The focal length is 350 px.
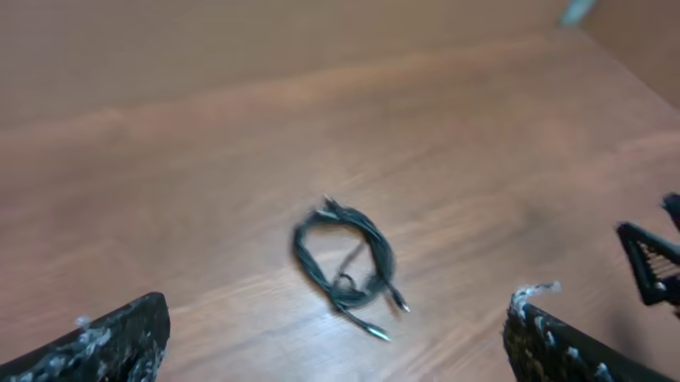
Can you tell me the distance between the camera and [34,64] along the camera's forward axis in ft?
1.55

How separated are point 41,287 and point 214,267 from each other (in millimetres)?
202

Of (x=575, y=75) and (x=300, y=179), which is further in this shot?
(x=575, y=75)

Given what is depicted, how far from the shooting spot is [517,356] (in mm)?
88

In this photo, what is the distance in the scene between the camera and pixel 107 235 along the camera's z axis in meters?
0.46

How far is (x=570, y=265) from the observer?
53.4cm

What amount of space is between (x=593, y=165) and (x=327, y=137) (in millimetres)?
511

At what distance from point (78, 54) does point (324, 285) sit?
47.8cm

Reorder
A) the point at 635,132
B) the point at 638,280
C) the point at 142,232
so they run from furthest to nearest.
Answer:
the point at 635,132 → the point at 142,232 → the point at 638,280

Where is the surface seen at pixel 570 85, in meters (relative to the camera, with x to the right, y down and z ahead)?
(0.517, -0.241, 0.771)

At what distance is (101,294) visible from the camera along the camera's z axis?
16.70 inches

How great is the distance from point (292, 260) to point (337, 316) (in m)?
0.10

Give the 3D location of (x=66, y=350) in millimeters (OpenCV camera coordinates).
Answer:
(-50, 29, 63)

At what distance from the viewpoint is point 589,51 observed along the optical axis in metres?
0.85

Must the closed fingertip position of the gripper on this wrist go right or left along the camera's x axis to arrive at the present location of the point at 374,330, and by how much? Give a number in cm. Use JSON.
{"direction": "right", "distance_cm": 4.4}

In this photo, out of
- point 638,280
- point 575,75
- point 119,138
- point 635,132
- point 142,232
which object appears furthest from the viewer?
point 575,75

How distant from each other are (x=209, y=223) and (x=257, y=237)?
7.1 cm

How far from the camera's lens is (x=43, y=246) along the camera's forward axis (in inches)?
17.45

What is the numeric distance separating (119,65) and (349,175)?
39.2 cm

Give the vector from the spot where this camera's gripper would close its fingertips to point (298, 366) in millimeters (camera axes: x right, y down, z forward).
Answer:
(-51, 177, 318)

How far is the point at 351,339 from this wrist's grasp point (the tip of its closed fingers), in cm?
37.6

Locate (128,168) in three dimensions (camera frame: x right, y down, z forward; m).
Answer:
(-0.321, -0.036, 0.517)

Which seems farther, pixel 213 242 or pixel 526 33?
pixel 526 33

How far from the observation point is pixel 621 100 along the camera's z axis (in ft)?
2.52

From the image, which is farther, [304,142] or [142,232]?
[304,142]

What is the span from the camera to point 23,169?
49.4 cm

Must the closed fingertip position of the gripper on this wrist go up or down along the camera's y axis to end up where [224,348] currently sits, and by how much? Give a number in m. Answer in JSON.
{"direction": "down", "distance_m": 0.155}
